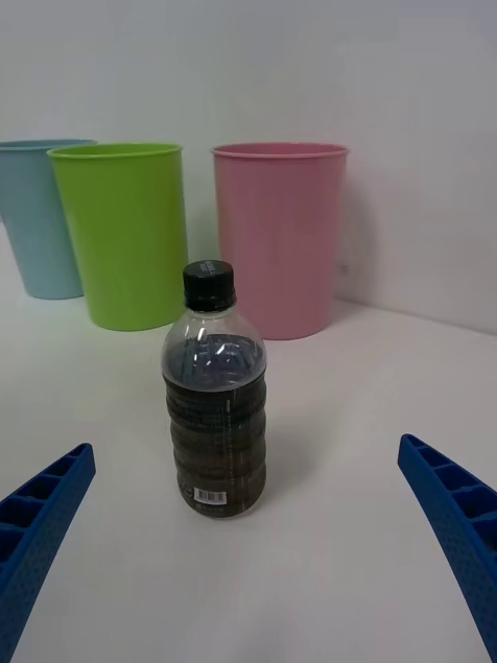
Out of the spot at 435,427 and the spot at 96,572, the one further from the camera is the spot at 435,427.
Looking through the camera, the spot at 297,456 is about 35.8 cm away.
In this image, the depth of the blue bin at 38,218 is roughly 58.3 cm.
